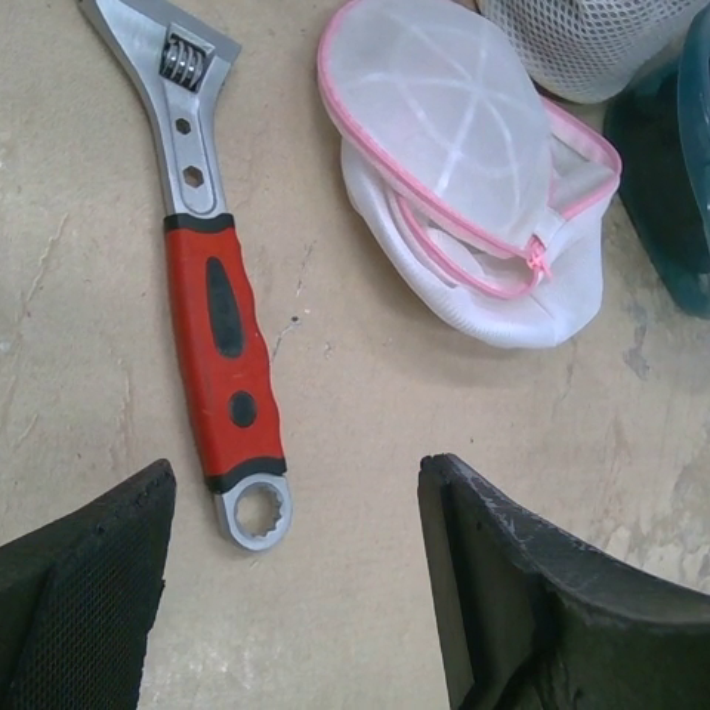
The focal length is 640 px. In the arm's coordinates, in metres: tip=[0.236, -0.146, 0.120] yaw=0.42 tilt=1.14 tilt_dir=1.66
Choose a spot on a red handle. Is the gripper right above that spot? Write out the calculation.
Red handle: at (224, 355)
Going straight down, the gripper lands at: (142, 475)
Offset right in the picture ≈ 0.024 m
Offset up in the picture ≈ 0.045 m
Picture right, in the arm's axes = (cos(yaw), sin(yaw)) = (cos(0.42), sin(0.42)) = (0.913, 0.408)
Picture up, in the arm's axes = (-sin(yaw), cos(yaw)) = (-0.408, 0.913)
Move = offset right * picture right + offset up * picture up = 0.024 * (0.913, 0.408) + 0.045 * (-0.408, 0.913) = (0.004, 0.051) m
Target = tip + move = (0.236, -0.146) + (0.004, 0.051) = (0.240, -0.095) m
Length of the move = sqrt(0.004^2 + 0.051^2) = 0.051 m
Lined up (within 0.02 m)? 0.051 >= 0.02, so no
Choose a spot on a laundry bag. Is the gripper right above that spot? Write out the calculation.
Laundry bag: at (481, 176)
Going straight down, the gripper lands at: (142, 475)
Offset right in the picture ≈ 0.137 m
Offset up in the picture ≈ 0.142 m
Picture right, in the arm's axes = (cos(yaw), sin(yaw)) = (cos(0.42), sin(0.42)) = (0.913, 0.408)
Picture up, in the arm's axes = (-sin(yaw), cos(yaw)) = (-0.408, 0.913)
Move = offset right * picture right + offset up * picture up = 0.137 * (0.913, 0.408) + 0.142 * (-0.408, 0.913) = (0.067, 0.186) m
Target = tip + move = (0.236, -0.146) + (0.067, 0.186) = (0.303, 0.040) m
Length of the move = sqrt(0.067^2 + 0.186^2) = 0.198 m
Lined up (within 0.02 m)? 0.198 >= 0.02, so no
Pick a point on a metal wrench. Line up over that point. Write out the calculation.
Metal wrench: at (176, 55)
Going straight down, the gripper lands at: (142, 475)
Offset right in the picture ≈ -0.004 m
Offset up in the picture ≈ 0.164 m
Picture right, in the arm's axes = (cos(yaw), sin(yaw)) = (cos(0.42), sin(0.42)) = (0.913, 0.408)
Picture up, in the arm's axes = (-sin(yaw), cos(yaw)) = (-0.408, 0.913)
Move = offset right * picture right + offset up * picture up = -0.004 * (0.913, 0.408) + 0.164 * (-0.408, 0.913) = (-0.071, 0.148) m
Target = tip + move = (0.236, -0.146) + (-0.071, 0.148) = (0.165, 0.002) m
Length of the move = sqrt((-0.071)^2 + 0.148^2) = 0.164 m
Lined up before moving (within 0.02 m)? 0.164 >= 0.02, so no
